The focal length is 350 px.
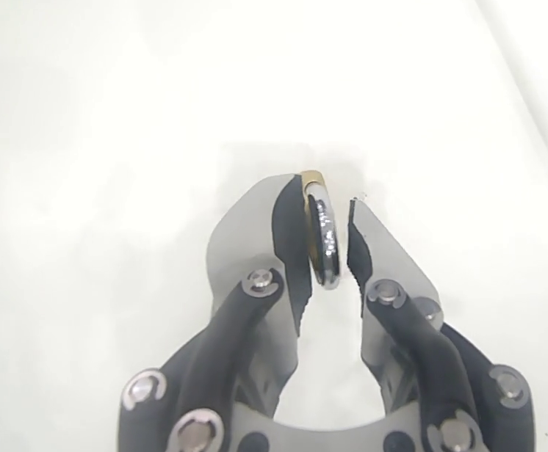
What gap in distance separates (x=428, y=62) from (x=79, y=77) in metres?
0.161

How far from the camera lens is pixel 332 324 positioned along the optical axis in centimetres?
18.2

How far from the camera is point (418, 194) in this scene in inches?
6.52

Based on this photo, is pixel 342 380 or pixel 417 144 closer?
pixel 417 144

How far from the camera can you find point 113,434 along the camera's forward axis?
19.9cm

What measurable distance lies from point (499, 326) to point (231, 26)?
204 mm

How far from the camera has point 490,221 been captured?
0.165m

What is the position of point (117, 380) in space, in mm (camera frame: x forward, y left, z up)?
(193, 78, -78)

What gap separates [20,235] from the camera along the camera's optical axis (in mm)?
183

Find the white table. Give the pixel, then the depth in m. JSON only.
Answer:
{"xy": [174, 42], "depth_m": 0.162}

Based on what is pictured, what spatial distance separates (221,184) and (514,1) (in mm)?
168

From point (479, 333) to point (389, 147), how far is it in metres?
0.113

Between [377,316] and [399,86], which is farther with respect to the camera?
[399,86]

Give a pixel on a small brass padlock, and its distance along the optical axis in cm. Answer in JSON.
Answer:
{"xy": [323, 241], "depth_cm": 11.2}

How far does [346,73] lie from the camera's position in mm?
158

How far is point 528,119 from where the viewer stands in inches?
6.07

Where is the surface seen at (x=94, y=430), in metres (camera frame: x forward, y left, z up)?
(0.200, 0.093, -0.107)

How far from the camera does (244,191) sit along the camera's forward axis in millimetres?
172

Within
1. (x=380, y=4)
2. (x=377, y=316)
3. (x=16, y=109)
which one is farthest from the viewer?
(x=16, y=109)
